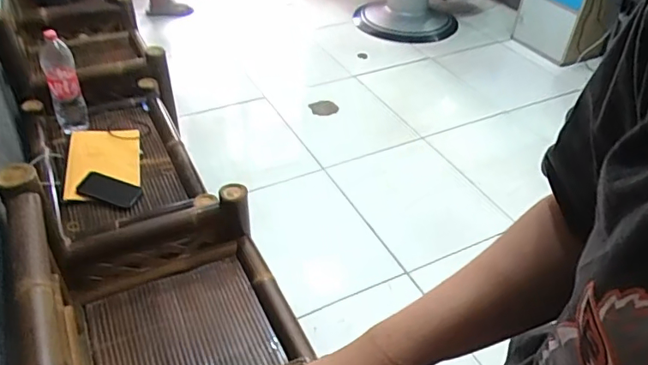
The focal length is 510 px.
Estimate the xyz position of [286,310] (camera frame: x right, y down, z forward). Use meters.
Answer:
(-0.085, 0.292, 1.167)

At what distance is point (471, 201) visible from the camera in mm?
1981

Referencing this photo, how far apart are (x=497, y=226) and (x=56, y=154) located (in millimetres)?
1538

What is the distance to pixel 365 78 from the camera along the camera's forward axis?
93.21 inches

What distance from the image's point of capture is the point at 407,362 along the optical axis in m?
0.35

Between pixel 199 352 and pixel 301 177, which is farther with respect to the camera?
pixel 301 177

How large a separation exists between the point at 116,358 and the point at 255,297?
0.32 meters

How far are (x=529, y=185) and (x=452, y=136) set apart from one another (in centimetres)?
36.2

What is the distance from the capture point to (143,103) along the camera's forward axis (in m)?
1.57

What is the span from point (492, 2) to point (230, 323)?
7.465 feet

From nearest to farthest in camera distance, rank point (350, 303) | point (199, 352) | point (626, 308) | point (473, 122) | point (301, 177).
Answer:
point (626, 308) < point (199, 352) < point (350, 303) < point (301, 177) < point (473, 122)

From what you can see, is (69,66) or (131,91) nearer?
(69,66)

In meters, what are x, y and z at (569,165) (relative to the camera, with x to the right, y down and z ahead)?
(0.169, -0.011, 0.351)

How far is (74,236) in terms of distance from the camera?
3.964 feet

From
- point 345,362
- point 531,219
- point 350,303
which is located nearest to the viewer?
point 345,362

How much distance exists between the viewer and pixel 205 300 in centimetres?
117.2

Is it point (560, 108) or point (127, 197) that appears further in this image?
point (560, 108)

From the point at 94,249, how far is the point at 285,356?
1.569 feet

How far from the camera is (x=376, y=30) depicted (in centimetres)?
273.7

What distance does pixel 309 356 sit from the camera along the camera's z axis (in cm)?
107.9

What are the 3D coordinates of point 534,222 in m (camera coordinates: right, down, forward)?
(0.162, 0.031, 0.393)

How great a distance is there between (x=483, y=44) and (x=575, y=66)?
1.446 feet

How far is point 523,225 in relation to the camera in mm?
399
